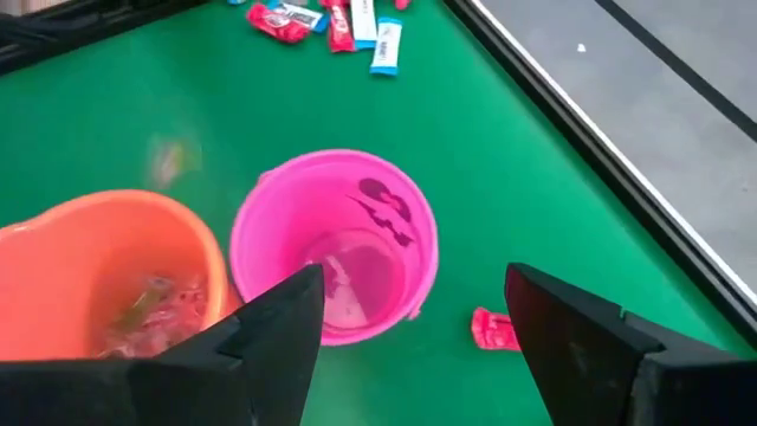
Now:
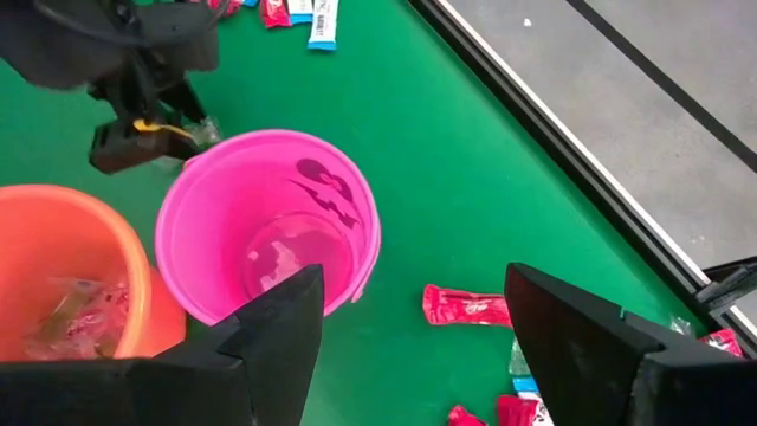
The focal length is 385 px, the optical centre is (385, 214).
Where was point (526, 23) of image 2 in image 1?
[580, 48]
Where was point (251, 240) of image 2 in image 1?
[309, 252]
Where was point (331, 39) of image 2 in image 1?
[393, 64]
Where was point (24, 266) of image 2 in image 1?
[114, 262]
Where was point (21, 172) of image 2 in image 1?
[112, 177]
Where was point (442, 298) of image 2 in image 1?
[492, 323]
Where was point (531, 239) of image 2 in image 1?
[586, 269]
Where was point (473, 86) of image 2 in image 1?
[530, 113]
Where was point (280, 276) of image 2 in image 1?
[334, 288]
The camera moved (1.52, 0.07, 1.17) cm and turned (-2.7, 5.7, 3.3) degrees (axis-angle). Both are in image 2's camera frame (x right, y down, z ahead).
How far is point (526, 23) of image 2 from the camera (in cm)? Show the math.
Match in image 1: (580, 48)
Lens distortion: small
With the camera's turn undone = (580, 48) rotated by (2.7, -5.7, -3.3) degrees = (528, 24)
Disparity in x = 528 − 526 = 2 px, too small to triangulate
Depth by eye ≈ 169.0 cm
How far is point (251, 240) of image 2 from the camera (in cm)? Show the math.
Match in image 1: (309, 252)
Lens distortion: small
With the camera's turn undone = (309, 252) rotated by (2.7, -5.7, -3.3) degrees = (271, 240)
Disparity in x = 271 − 251 = 20 px
Pixels from centre = 271 − 385 = -114 px
Depth = (focal length × move right − pixels from centre × move ahead) / disparity = (385 × 1.52 − (-114) × 1.17) / 20 = (585.2 − (-133.38)) / 20 = 718.58 / 20 = 35.9 cm
